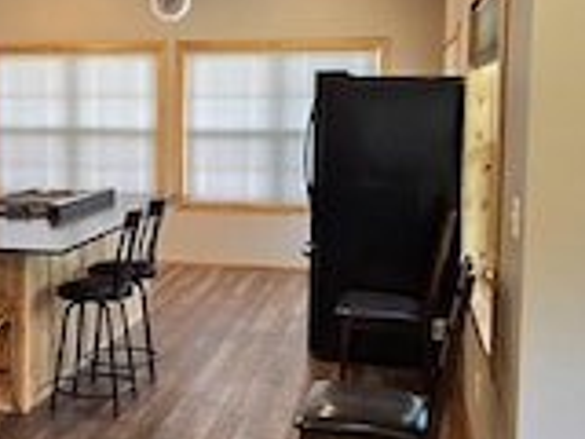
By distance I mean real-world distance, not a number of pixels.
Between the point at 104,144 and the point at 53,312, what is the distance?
174 inches

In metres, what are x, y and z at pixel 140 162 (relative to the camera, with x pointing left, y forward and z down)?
(1.41, 9.26, -0.51)

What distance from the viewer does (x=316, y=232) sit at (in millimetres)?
5724

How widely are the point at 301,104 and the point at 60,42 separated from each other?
7.32 feet

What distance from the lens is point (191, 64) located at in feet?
29.7

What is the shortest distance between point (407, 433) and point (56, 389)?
2.14m

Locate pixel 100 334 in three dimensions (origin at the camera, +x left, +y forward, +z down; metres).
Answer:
(1.11, 5.81, 0.66)

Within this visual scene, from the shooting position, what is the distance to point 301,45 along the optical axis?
887 cm

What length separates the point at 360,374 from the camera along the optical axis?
19.1 ft

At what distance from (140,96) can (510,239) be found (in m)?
6.17

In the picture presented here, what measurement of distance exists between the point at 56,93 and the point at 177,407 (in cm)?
497

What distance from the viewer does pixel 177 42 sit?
8.98m

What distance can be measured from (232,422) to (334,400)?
124 centimetres

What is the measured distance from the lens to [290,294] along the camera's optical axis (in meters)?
8.02

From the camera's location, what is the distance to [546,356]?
9.98 ft

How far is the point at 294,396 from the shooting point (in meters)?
5.29

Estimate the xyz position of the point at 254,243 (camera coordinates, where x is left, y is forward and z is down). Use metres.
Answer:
(0.39, 9.15, 0.20)

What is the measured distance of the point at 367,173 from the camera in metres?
5.58
